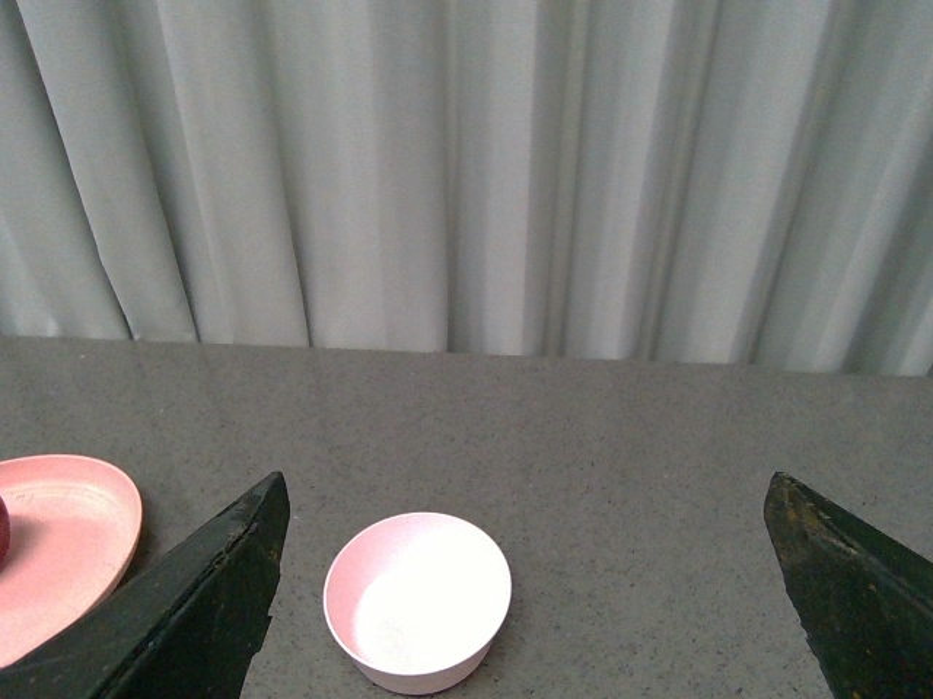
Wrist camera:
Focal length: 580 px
- need to line up on the bowl seen at column 419, row 597, how much each way
Measure in millimeters. No need to be exact.
- Left: 43 millimetres, down: 290 millimetres
